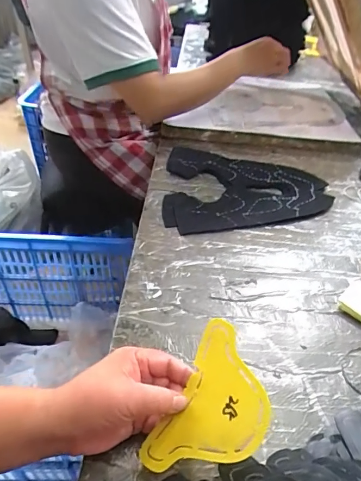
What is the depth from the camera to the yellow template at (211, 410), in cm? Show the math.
Edges: (229, 322), (150, 471)
Real span across the line of sight ≈ 14.5 cm
Span in pixels = √((229 − 150)² + (471 − 322)²) = 169 px
Focal length ≈ 380 px
Distance = focal length × real span / span in pixels = 380 × 14.5 / 169 = 32.6 cm
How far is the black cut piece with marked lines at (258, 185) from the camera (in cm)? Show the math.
Edges: (166, 170), (334, 201)
Real span across the line of sight ≈ 31.0 cm
Span in pixels = √((334 − 166)² + (201 − 170)²) = 171 px
Distance = focal length × real span / span in pixels = 380 × 31.0 / 171 = 68.9 cm
